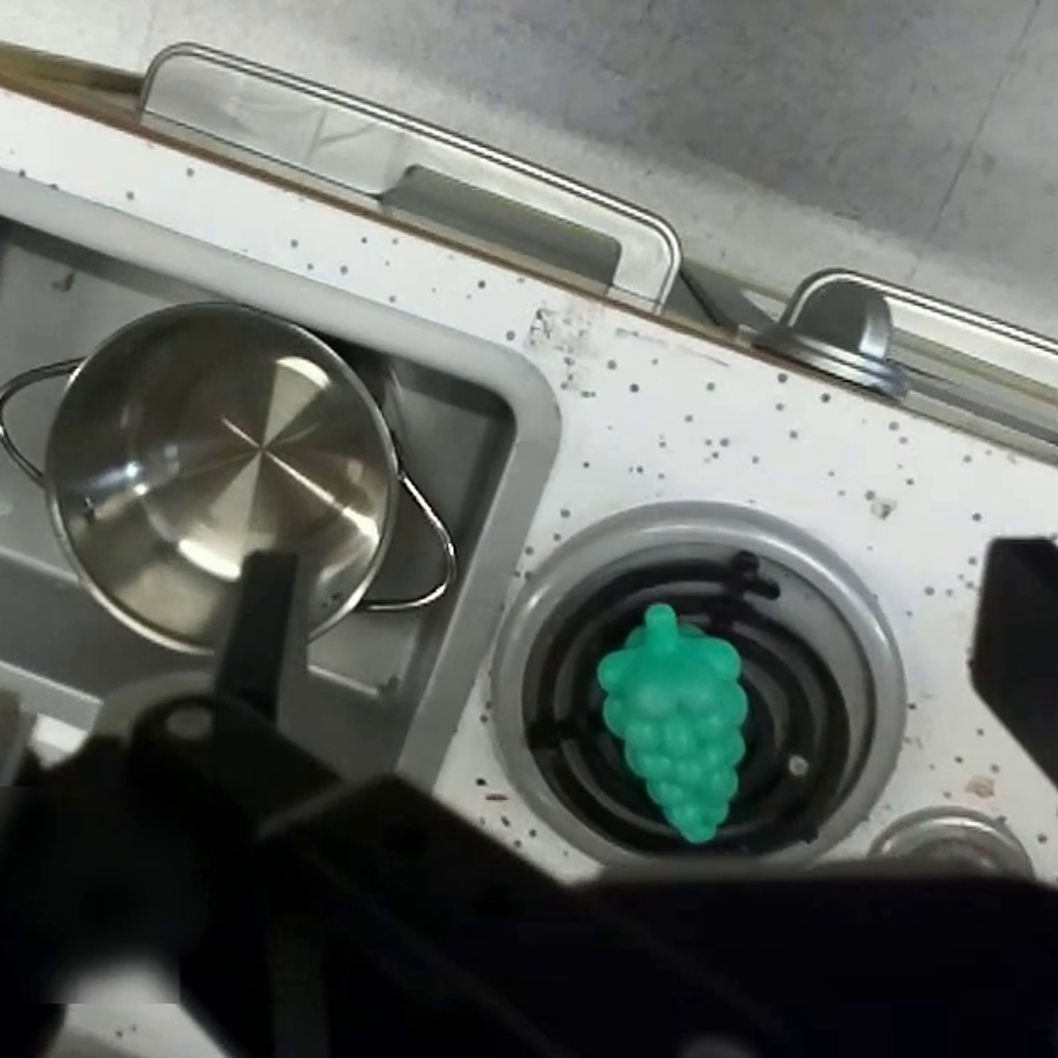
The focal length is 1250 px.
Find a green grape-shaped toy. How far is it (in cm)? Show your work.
Position in the image: (678, 720)
Edges: (626, 636), (738, 786)
Apparent size = sqrt((738 - 626)**2 + (786 - 636)**2) = 187 px
Actual size ~ 6.1 cm
Distance from the camera = focal length * actual size / apparent size = 1250 * 6.1 / 187 = 40.8 cm
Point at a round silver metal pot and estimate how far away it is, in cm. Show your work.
Position in the image: (202, 466)
Edges: (53, 423), (387, 537)
Apparent size = sqrt((387 - 53)**2 + (537 - 423)**2) = 353 px
Actual size ~ 13.1 cm
Distance from the camera = focal length * actual size / apparent size = 1250 * 13.1 / 353 = 46.4 cm
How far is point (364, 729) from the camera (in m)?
0.485
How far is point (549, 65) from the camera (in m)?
0.985
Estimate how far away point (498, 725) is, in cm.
44.5
